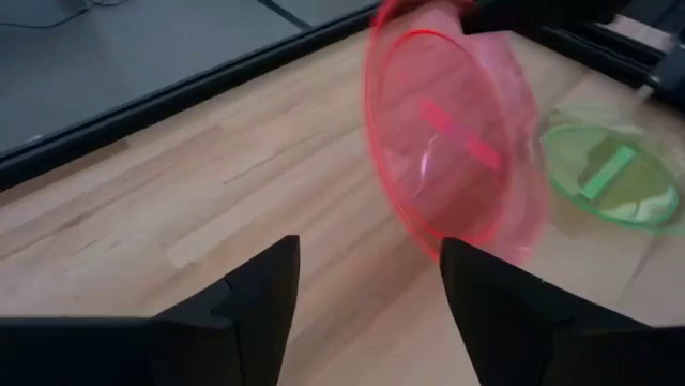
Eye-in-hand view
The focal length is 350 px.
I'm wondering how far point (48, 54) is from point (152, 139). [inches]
82.5 in
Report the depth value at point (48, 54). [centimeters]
177.1 cm
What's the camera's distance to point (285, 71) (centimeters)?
39.7 cm
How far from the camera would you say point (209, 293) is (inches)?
2.7 in
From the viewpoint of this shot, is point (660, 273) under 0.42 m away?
yep
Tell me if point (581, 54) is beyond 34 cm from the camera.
yep
